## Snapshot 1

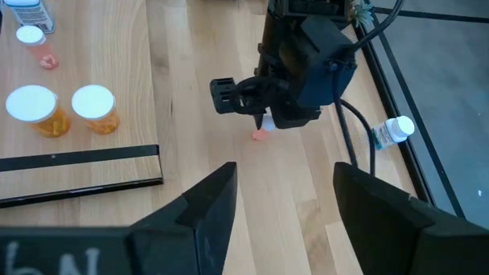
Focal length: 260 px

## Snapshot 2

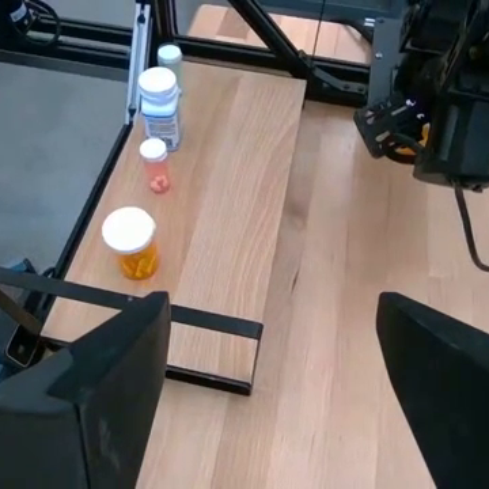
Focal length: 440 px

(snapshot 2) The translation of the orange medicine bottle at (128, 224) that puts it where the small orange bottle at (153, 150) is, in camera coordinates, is 12 mm to the right, 76 mm up and 52 mm forward.
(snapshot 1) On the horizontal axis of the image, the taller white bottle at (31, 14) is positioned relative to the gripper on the left.
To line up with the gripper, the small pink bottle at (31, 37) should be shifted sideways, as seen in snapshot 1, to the right.
